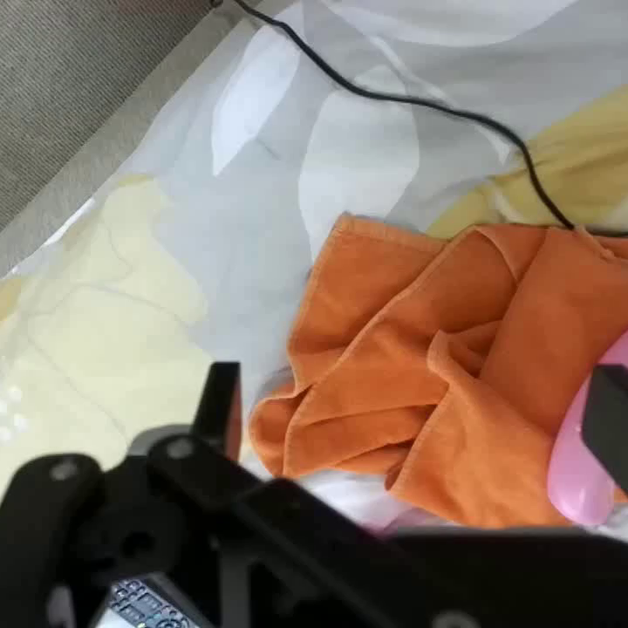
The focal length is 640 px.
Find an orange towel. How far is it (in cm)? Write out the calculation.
Location: (454, 332)
Endpoints: (426, 509), (501, 225)
Size in the image = sqrt((501 - 426)**2 + (509 - 225)**2) = 294 px
Actual size ~ 27.8 cm
Distance from the camera = focal length * actual size / size in the image = 640 * 27.8 / 294 = 60.5 cm
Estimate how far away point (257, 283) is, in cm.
52.4
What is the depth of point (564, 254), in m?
0.51
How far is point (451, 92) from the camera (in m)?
0.48
